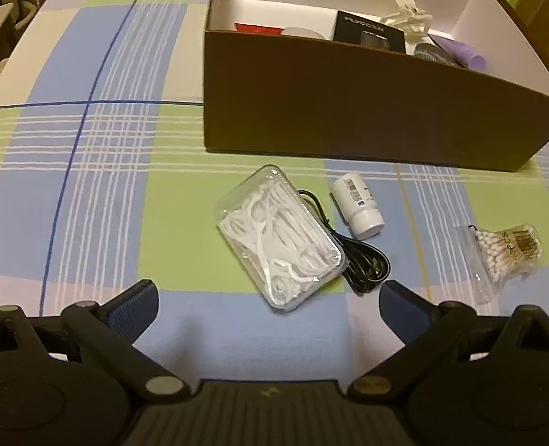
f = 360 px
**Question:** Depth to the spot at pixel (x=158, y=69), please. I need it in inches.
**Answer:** Looks like 12.7in.

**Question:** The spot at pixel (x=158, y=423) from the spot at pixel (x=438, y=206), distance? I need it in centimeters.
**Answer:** Straight line: 30.8cm.

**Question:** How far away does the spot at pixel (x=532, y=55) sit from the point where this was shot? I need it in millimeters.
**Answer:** Looks like 285mm.

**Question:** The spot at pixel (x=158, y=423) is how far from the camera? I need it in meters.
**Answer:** It's roughly 0.051m from the lens.

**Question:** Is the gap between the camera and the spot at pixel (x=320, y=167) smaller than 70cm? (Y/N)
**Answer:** Y

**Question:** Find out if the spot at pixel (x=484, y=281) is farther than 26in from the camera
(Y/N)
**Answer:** N

